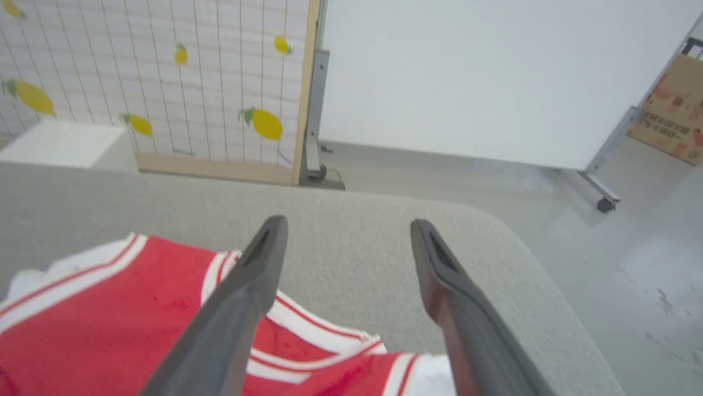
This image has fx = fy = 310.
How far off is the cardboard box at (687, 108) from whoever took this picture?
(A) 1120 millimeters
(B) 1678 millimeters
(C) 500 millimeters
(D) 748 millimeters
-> B
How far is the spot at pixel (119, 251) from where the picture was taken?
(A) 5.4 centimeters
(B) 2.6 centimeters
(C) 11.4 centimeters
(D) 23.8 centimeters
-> D
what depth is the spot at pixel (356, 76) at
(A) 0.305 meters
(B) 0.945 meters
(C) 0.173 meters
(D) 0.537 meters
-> B
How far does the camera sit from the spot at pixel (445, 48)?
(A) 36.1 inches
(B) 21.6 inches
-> A
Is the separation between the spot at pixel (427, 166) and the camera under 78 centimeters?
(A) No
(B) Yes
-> A
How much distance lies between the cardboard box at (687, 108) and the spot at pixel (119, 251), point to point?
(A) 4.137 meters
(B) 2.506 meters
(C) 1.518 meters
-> B
